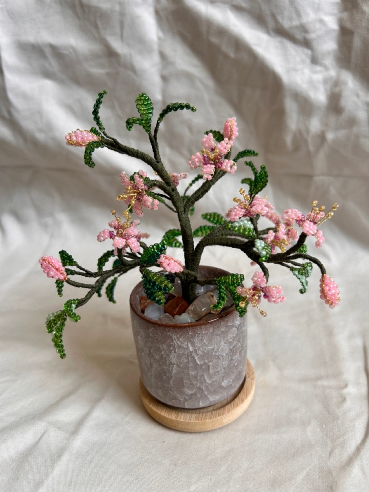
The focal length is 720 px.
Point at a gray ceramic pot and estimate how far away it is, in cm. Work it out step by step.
Location: (191, 354)
Opposite edges: (133, 335), (244, 372)
Span in the image = √((244 - 133)² + (372 - 335)²) = 117 px
Actual span ≈ 6.5 cm
Depth = focal length × actual span / span in the image = 720 × 6.5 / 117 = 40.0 cm
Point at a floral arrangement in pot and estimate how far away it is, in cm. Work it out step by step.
Location: (189, 285)
Opposite edges: (177, 103), (201, 406)
Span in the image = √((201 - 177)² + (406 - 103)²) = 304 px
Actual span ≈ 16.4 cm
Depth = focal length × actual span / span in the image = 720 × 16.4 / 304 = 38.8 cm
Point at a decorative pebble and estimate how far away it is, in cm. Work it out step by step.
Location: (201, 306)
Opposite edges: (190, 316), (213, 295)
Span in the image = √((213 - 190)² + (316 - 295)²) = 31 px
Actual span ≈ 1.7 cm
Depth = focal length × actual span / span in the image = 720 × 1.7 / 31 = 39.5 cm
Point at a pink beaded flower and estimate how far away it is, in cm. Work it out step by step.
Location: (216, 152)
Opposite edges: (201, 173), (235, 118)
Span in the image = √((235 - 201)² + (173 - 118)²) = 65 px
Actual span ≈ 3.3 cm
Depth = focal length × actual span / span in the image = 720 × 3.3 / 65 = 36.6 cm
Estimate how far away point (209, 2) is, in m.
0.522
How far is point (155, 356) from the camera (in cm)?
39.7
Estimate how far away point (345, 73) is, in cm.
52.6
